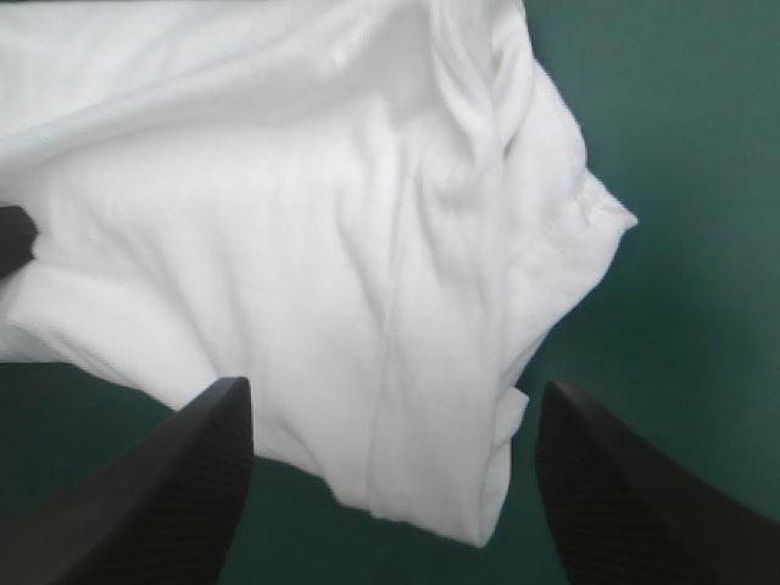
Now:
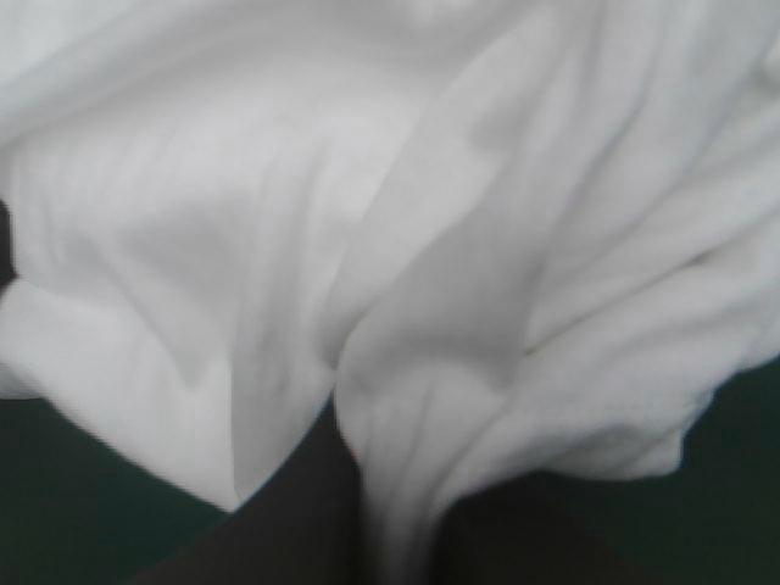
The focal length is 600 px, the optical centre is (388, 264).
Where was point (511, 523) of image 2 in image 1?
on the gripper
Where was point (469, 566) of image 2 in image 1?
on the gripper
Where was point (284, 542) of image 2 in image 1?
on the gripper
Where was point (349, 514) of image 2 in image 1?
on the gripper
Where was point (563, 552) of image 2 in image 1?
on the gripper
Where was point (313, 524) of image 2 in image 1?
on the gripper
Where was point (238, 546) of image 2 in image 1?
on the gripper
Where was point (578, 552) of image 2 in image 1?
on the gripper
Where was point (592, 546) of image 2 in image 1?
on the gripper
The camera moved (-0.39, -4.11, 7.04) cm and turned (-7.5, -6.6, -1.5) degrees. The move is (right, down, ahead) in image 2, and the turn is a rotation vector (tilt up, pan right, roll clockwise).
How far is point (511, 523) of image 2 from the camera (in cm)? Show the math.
Same point in image 1: it moves with the camera, so can't triangulate
Depth by eye ≈ 7.2 cm
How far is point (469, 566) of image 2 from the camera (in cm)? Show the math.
Same point in image 1: it moves with the camera, so can't triangulate
Depth by eye ≈ 6.2 cm
